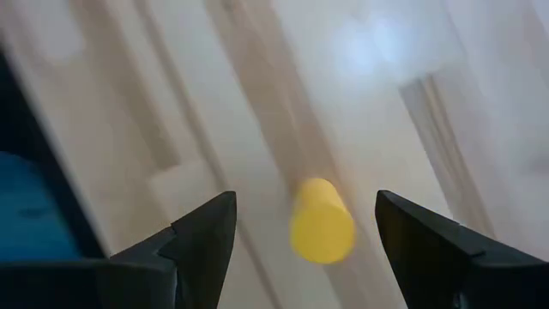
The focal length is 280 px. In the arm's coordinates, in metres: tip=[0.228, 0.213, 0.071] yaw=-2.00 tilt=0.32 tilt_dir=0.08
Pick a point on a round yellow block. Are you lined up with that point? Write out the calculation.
Round yellow block: pixel (322, 221)
Where the gripper would land: (310, 183)
Error right in the image ≈ 0.007 m
Error up in the image ≈ -0.010 m
Image right, in the arm's axes = (cos(yaw), sin(yaw)) = (cos(-2.00), sin(-2.00)) = (-0.416, -0.909)
Image up, in the arm's axes = (-sin(yaw), cos(yaw)) = (0.909, -0.416)
Move = error right × image right + error up × image up = 0.007 × (-0.416, -0.909) + (-0.010) × (0.909, -0.416) = (-0.012, -0.002) m
Target = tip + move = (0.228, 0.213) + (-0.012, -0.002) = (0.216, 0.211) m
Length of the move = √((-0.012)² + (-0.002)²) = 0.012 m
Lined up (within 0.02 m)? 0.012 < 0.02, so yes
